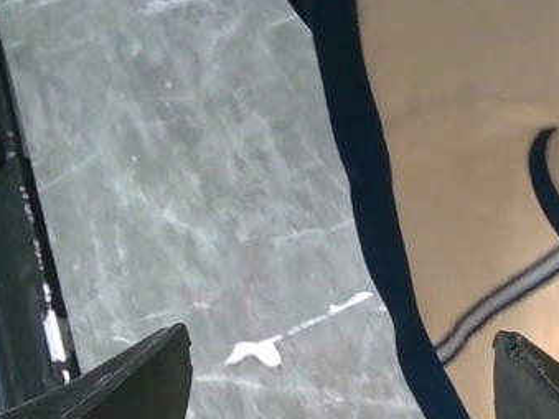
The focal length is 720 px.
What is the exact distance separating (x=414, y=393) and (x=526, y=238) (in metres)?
0.075

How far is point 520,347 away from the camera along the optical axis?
0.124 metres

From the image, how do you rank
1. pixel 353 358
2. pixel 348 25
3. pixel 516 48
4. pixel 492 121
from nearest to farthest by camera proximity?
pixel 348 25, pixel 516 48, pixel 492 121, pixel 353 358

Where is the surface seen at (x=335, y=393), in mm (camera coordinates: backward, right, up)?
(-312, 25, -82)

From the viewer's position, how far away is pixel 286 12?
35.1cm

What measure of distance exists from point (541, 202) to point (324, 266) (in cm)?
11.0

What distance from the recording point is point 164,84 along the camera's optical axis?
397 mm

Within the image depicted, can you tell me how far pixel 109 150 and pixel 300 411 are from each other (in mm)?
188

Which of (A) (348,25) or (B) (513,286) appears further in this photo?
(B) (513,286)

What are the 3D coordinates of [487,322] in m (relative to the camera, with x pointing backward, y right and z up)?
(-0.254, 0.076, -0.041)

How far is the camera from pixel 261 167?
1.148 feet

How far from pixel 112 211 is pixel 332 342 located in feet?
0.521

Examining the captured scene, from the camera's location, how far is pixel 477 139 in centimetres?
23.0

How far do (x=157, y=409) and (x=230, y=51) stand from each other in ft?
0.879

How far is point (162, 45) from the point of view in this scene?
400mm

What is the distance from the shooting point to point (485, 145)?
232 millimetres

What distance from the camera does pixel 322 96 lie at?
0.334m

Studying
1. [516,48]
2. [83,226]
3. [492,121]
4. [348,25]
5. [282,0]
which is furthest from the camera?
[83,226]

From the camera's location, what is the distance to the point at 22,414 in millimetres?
102

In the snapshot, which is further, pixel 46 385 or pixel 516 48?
pixel 46 385

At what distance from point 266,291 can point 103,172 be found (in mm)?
134

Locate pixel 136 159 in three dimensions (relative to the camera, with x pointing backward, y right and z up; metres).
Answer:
(-0.403, -0.076, 0.027)

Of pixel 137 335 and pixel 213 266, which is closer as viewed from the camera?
pixel 213 266
